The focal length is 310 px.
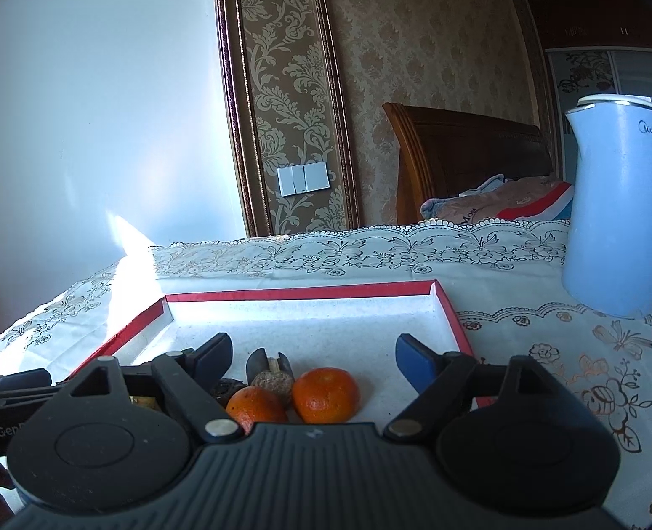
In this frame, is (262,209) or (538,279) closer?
(538,279)

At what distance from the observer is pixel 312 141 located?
3.133 feet

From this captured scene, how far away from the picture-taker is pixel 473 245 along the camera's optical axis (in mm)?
479

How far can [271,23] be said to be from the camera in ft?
2.549

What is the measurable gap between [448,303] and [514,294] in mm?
123

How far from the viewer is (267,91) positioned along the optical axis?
837 mm

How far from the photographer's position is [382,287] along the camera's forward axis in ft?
1.010

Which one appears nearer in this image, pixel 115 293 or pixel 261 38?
pixel 115 293

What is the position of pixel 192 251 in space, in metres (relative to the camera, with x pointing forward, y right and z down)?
(0.652, -0.295, -0.030)

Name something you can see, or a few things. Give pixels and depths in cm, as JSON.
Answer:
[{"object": "red tray", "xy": [306, 292], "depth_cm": 32.2}]

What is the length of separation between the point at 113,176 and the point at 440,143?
1.227 metres

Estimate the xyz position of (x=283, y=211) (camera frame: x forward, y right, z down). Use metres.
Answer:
(0.959, -0.130, -0.167)

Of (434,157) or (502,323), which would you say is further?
(434,157)

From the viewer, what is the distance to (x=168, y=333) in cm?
32.2

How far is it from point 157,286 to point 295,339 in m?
0.319

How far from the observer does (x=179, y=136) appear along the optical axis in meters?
0.794

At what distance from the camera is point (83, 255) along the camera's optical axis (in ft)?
2.389

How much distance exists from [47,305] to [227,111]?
686 mm
